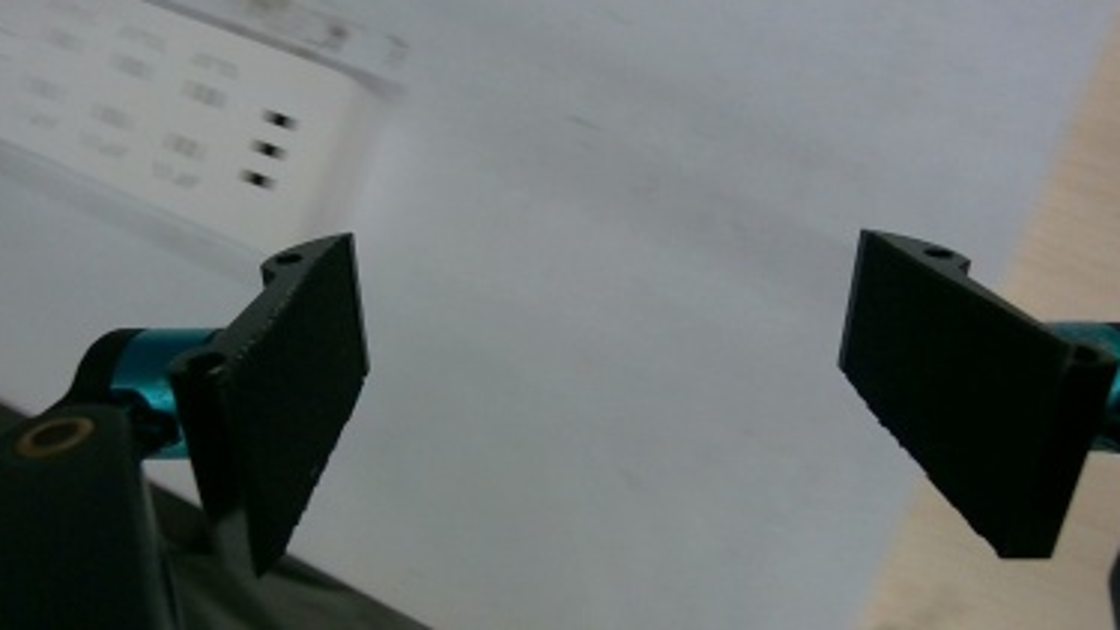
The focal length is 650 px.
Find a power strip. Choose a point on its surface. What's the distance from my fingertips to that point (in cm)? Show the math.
Where the fingertips would meet: at (590, 309), depth ≈ 11.2 cm
Power strip: at (216, 126), depth ≈ 29.2 cm
Ahead = object depth - fingertip depth = 29.2 - 11.2 = 18.0 cm
Right of the fingertips ≈ -15.5 cm
Down from the fingertips ≈ -7.2 cm
Straight-line distance = √(ahead² + right² + down²) = √(18.0² + (-15.5)² + (-7.2)²) = 24.8 cm
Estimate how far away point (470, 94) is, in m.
0.301
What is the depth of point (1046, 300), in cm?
26.4
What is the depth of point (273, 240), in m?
0.284
